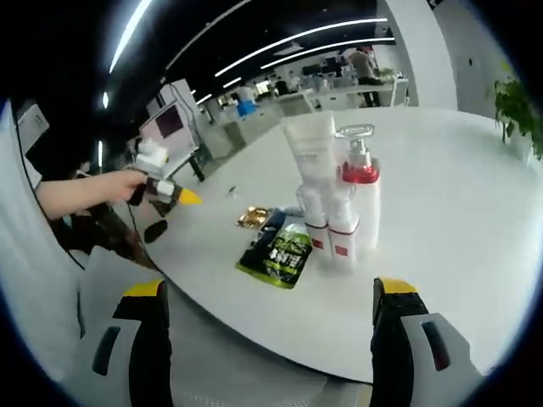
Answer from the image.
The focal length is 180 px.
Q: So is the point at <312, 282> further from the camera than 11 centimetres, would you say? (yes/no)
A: Yes
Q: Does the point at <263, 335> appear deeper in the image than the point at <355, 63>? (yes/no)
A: No
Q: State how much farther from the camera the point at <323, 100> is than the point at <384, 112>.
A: Around 136.3 centimetres
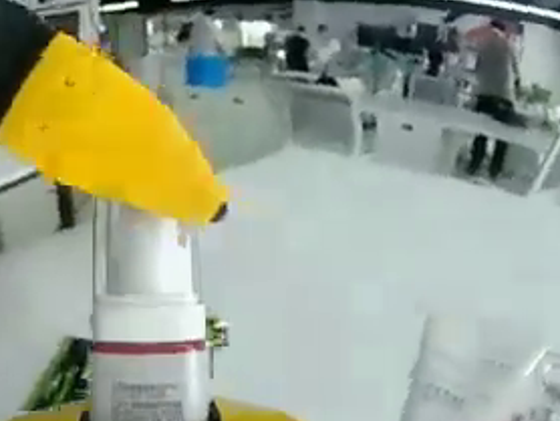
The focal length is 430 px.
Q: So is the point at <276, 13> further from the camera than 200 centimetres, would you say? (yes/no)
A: Yes
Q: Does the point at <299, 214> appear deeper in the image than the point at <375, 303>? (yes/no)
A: Yes
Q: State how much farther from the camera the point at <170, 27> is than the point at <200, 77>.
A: Around 152.8 centimetres
